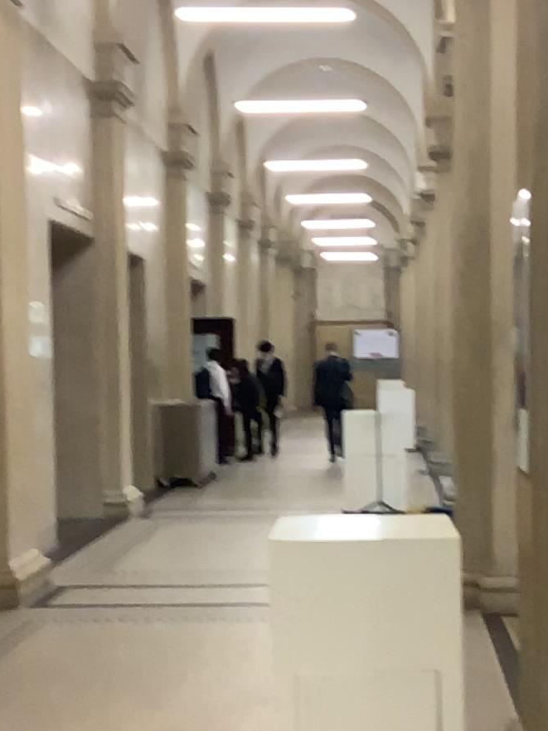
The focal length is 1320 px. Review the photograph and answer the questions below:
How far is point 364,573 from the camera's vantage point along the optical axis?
4041 mm

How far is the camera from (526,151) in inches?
163

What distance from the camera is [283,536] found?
13.8ft

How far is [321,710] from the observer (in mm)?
4074
